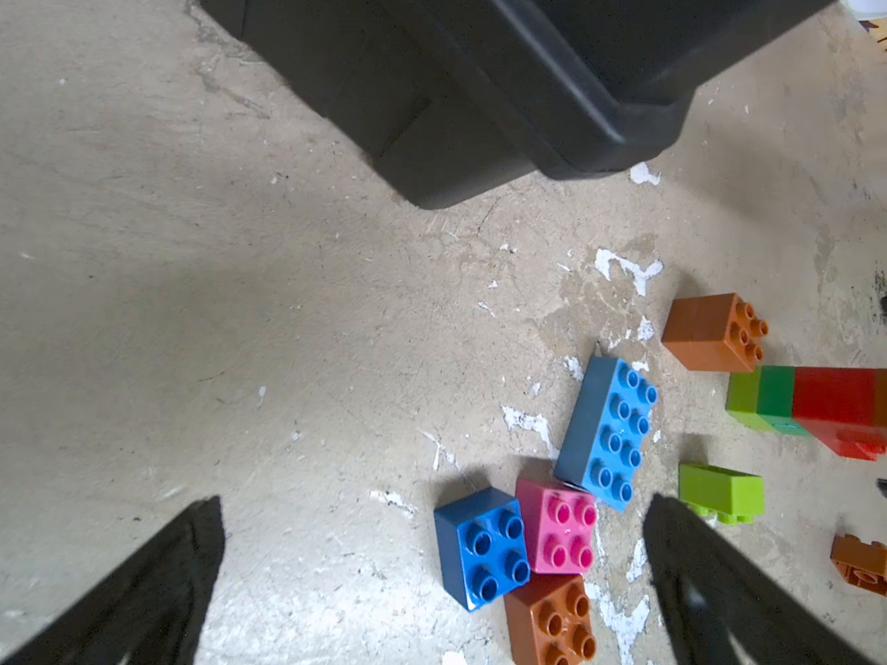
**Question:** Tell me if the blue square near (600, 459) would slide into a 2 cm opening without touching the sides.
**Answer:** no

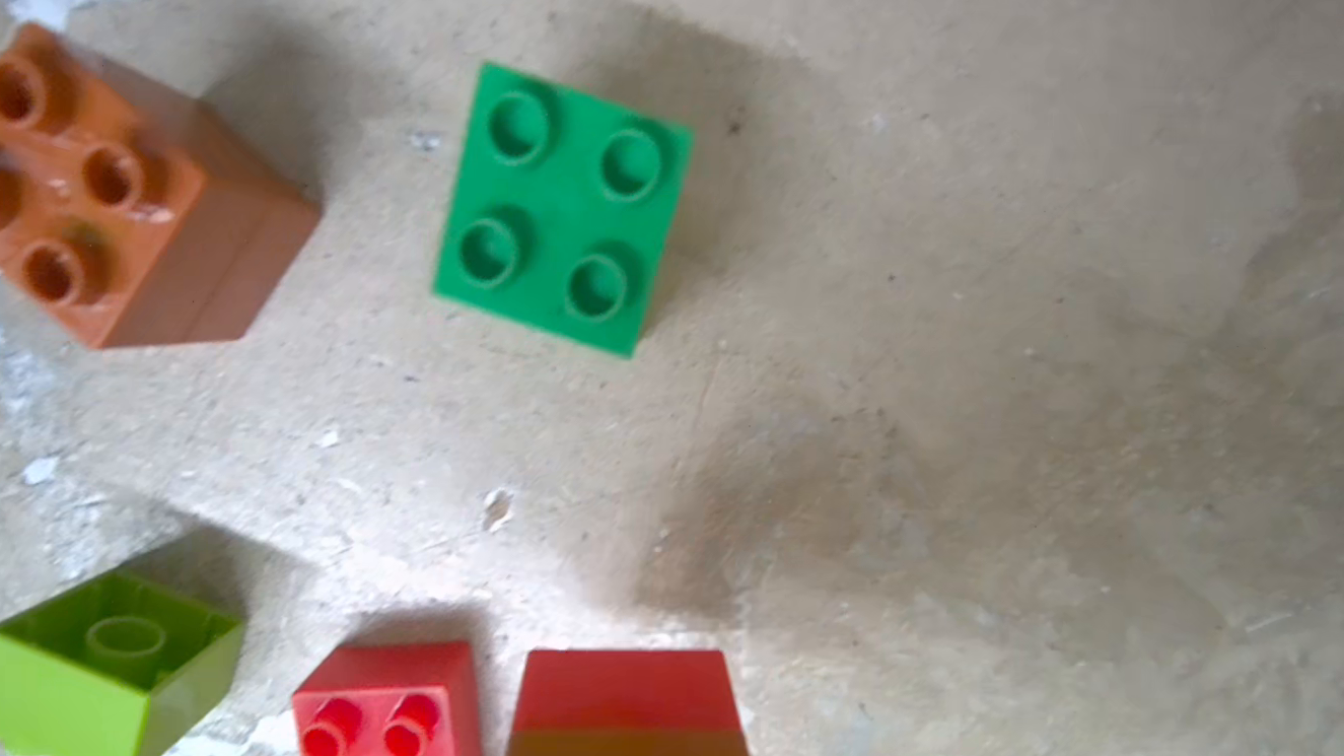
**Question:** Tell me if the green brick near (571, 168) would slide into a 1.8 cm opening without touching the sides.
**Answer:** no

